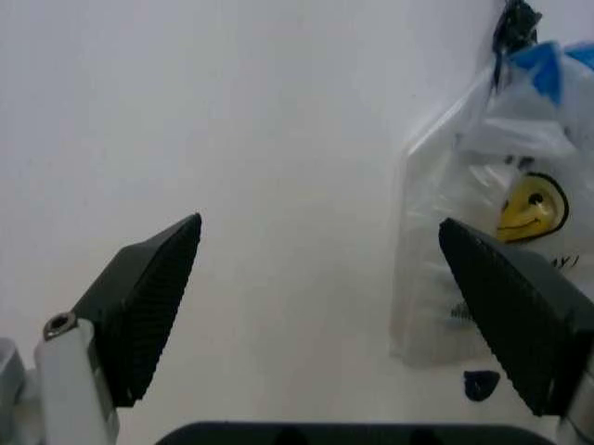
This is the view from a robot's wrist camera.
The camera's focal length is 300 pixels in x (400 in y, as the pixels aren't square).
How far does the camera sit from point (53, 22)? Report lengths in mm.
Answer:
Close to 381 mm.
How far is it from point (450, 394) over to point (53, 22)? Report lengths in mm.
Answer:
About 726 mm apart.
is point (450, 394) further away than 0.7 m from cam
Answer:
Nope
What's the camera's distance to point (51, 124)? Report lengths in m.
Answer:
It's roughly 0.403 m from the lens.
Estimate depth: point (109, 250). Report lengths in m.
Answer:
Close to 0.439 m.
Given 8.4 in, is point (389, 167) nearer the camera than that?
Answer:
Nope
